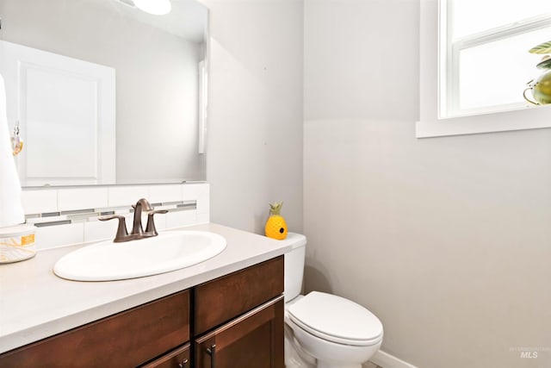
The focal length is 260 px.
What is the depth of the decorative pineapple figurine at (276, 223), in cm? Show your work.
Edges: (276, 202), (276, 239)
Actual size ≈ 21.1 cm
Size in pixels = 239 - 202 = 37 px
Depth = focal length · actual size / size in pixels = 260 · 21.1 / 37 = 148.3 cm
